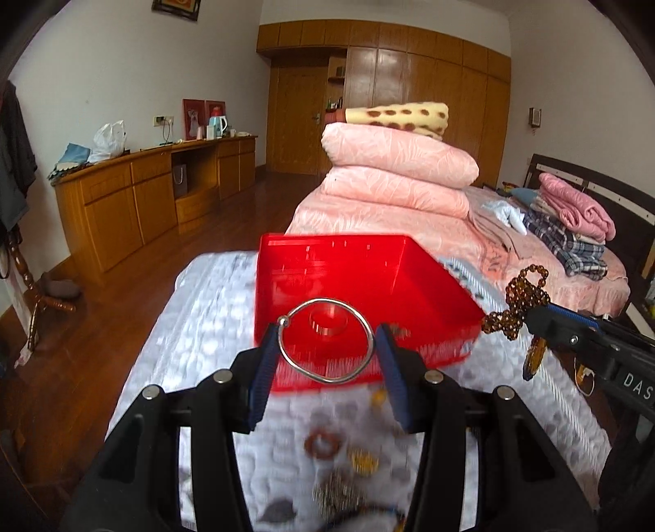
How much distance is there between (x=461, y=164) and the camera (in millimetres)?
841

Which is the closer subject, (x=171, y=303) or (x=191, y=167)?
(x=171, y=303)

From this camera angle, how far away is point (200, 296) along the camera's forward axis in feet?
1.085

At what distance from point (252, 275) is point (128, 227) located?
4.447ft

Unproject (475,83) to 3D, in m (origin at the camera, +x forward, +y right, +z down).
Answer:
(2.261, 1.955, -2.489)

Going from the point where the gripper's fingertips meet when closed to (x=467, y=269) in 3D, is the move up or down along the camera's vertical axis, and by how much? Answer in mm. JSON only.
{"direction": "up", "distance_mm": 35}

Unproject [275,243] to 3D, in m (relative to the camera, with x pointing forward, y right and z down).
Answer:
(0.377, -0.082, -0.039)

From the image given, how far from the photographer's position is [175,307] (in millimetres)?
303

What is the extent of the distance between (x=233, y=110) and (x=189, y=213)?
1841 millimetres

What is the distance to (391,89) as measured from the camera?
2602 mm

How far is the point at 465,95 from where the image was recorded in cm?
239.5

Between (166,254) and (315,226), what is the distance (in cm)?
113.9

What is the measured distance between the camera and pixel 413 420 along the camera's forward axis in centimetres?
6.2

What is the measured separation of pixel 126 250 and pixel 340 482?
1.637 meters

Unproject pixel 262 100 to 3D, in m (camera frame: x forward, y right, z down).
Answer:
(3.234, -1.055, -2.652)

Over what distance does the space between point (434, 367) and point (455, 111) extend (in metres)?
3.549

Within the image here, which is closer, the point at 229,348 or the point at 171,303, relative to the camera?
the point at 229,348

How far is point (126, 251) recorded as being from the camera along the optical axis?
3.841 feet

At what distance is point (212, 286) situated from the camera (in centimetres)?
35.5

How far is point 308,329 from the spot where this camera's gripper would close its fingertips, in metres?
0.176

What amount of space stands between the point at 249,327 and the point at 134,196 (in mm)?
1470

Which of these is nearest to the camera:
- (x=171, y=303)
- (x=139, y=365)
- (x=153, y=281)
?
(x=139, y=365)

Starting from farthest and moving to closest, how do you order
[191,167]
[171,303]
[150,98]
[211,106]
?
[211,106]
[191,167]
[150,98]
[171,303]

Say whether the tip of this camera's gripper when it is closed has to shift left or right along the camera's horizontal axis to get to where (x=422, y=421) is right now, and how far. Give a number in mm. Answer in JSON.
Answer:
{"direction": "right", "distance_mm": 28}

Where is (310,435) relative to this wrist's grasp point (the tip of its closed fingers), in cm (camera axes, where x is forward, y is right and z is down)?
(4.9, -1.6, 10.6)

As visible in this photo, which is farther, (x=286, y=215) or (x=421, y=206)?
(x=286, y=215)

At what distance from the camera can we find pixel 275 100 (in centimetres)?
337.2
